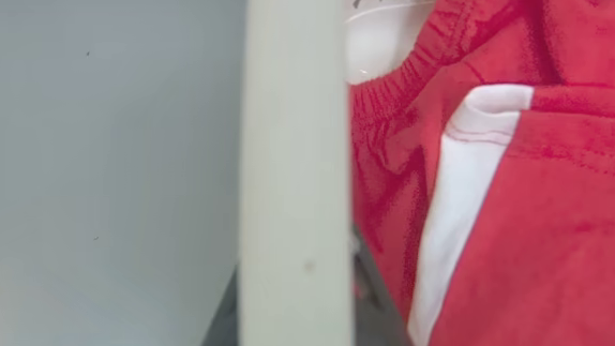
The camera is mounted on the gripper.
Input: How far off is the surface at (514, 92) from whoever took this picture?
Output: 16.5 centimetres, roughly.
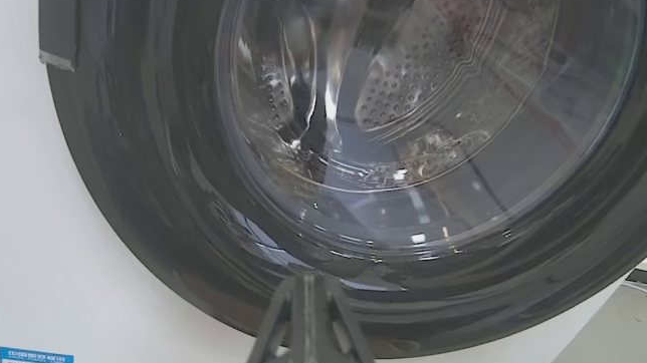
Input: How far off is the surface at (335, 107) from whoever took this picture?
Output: 37.7 centimetres, roughly.
